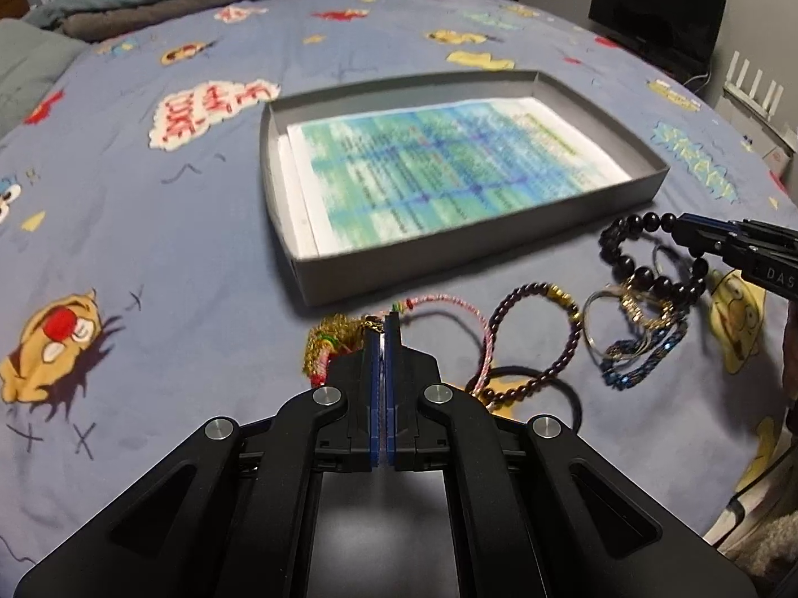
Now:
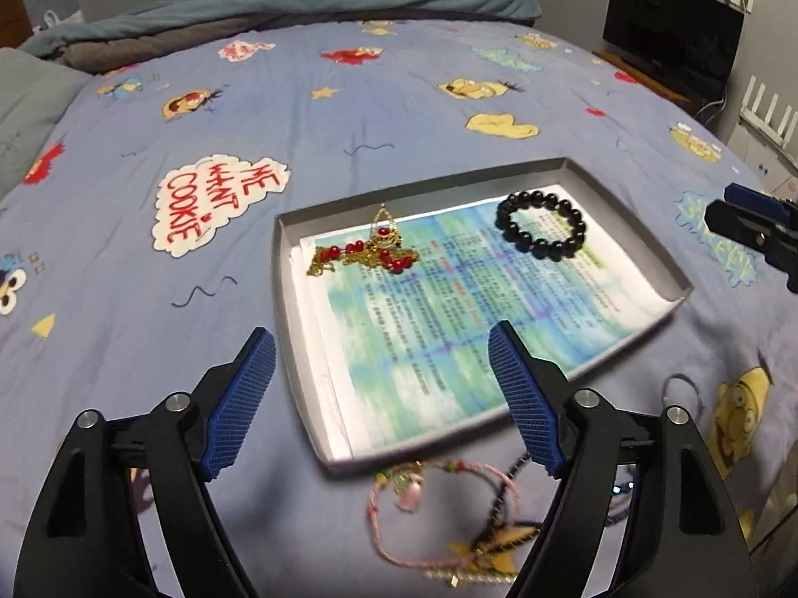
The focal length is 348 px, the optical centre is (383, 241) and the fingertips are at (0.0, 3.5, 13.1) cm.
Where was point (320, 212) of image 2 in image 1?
[307, 101]
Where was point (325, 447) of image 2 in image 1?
[294, 252]
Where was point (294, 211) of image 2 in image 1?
[283, 98]
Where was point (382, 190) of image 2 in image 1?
[366, 83]
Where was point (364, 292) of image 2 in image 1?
[345, 160]
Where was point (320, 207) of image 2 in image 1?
[307, 95]
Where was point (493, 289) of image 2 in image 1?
[469, 160]
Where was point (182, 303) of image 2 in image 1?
[171, 178]
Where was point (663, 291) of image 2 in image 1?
[639, 175]
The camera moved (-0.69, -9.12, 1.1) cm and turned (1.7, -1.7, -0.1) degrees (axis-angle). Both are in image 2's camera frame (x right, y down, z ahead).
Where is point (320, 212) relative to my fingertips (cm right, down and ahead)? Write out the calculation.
In image 1: (307, 101)
Lens distortion: too large to triangulate
Depth by eye ≈ 27.5 cm
Right of the camera = (x − centre x) × depth ÷ focal length = (320 − 383) × 27.5 ÷ 348 = -5.0 cm
Down from the camera = (y − centre y) × depth ÷ focal length = (212 − 241) × 27.5 ÷ 348 = -2.3 cm
From the fingertips = (right, down, depth) − fingertips = (-5.0, -2.3, 27.5) − (0.0, 3.5, 13.1) = (-5.0, -5.8, 14.4) cm
Is that point where the fingertips would close? no
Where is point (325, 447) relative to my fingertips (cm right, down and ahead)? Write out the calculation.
In image 1: (294, 252)
Lens distortion: too large to triangulate
Depth by eye ≈ 16.0 cm
Right of the camera ≈ -3.0 cm
Down from the camera ≈ 10.9 cm
From the fingertips = (right, down, depth) − fingertips = (-3.0, 10.9, 16.0) − (0.0, 3.5, 13.1) = (-3.0, 7.4, 2.9) cm
Is that point where the fingertips would close? no
